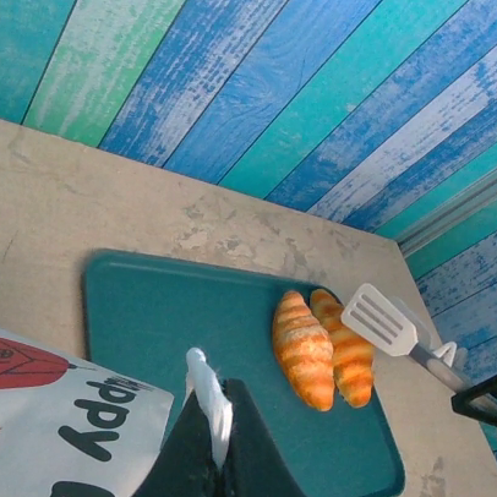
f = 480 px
**Question:** Could you tell me whether the croissant seen at (300, 338) would fit into a gap 5 centimeters wide?
**Answer:** Nope.

**Question:** i need the depth for the teal tray seen at (156, 307)
[cm]
**Answer:** 48.9 centimeters.

**Question:** Along its longest axis, how long is the croissant seen at (300, 338)? [cm]
**Answer:** 12.9 centimeters.

